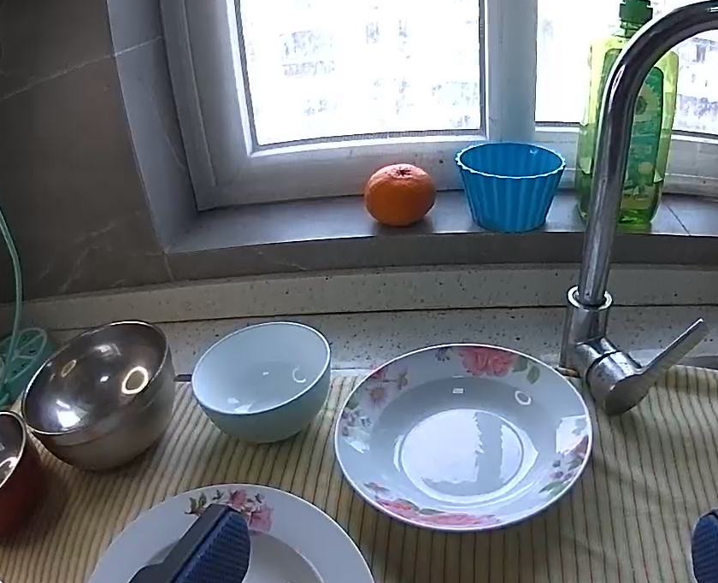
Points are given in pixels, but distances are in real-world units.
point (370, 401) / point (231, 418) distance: 11 cm
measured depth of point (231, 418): 35 cm
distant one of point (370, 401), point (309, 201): Point (309, 201)
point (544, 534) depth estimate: 30 cm
